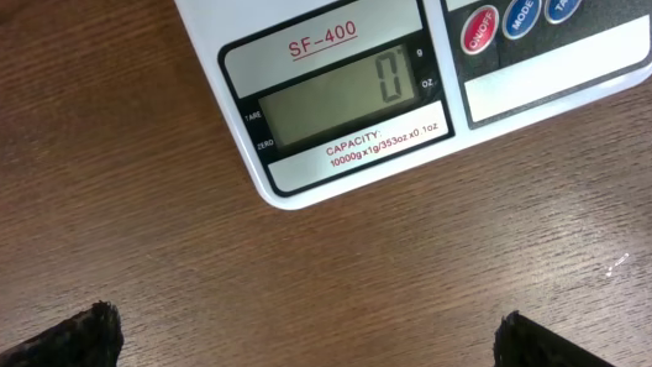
Please give distance of the spot at pixel 180,286 from the spot at pixel 42,202.
Options: 2.0 centimeters | 3.6 centimeters | 6.6 centimeters | 12.1 centimeters
6.6 centimeters
how far away is the spot at pixel 180,286 from the camera in this shot
Options: 30.1 centimeters | 9.7 centimeters | 17.1 centimeters
17.1 centimeters
depth of the spot at pixel 610,224
Options: 17.4 centimeters | 26.9 centimeters
17.4 centimeters
